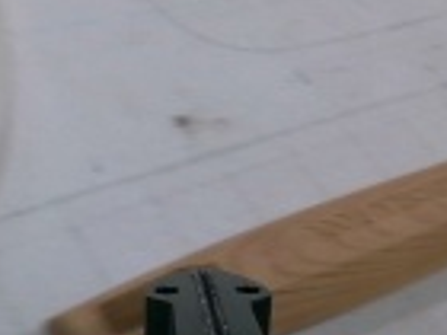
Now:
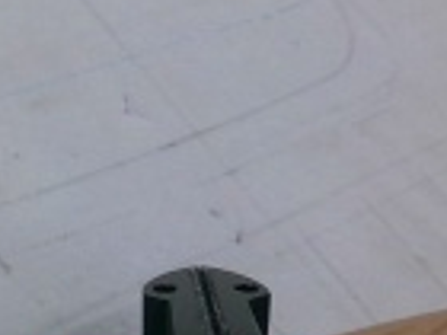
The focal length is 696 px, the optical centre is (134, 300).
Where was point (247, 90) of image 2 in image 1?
[435, 1]
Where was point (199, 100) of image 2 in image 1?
[404, 4]
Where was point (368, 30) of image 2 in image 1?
out of view
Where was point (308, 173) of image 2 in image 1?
out of view
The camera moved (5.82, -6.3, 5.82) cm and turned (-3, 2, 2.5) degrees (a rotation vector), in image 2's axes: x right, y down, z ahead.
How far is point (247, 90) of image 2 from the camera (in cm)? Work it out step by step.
In image 1: (435, 1)
Lens distortion: small
With the camera's turn undone = (435, 1) rotated by (3, -2, -2.5) degrees = (399, -51)
Disparity in x = 399 - 247 = 152 px
Pixels from centre = 399 - 134 = 265 px
Depth = (focal length * move right - pixels from centre * move ahead) / disparity = (696 * 5.82 - 265 * 5.82) / 152 = (4050.72 - 1542.3) / 152 = 2508.42 / 152 = 16.5 cm
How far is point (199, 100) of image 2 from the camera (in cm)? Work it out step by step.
In image 1: (404, 4)
Lens distortion: small
With the camera's turn undone = (404, 4) rotated by (3, -2, -2.5) degrees = (369, -47)
Disparity in x = 369 - 199 = 170 px
Pixels from centre = 369 - 134 = 235 px
Depth = (focal length * move right - pixels from centre * move ahead) / disparity = (696 * 5.82 - 235 * 5.82) / 170 = (4050.72 - 1367.7) / 170 = 2683.02 / 170 = 15.8 cm
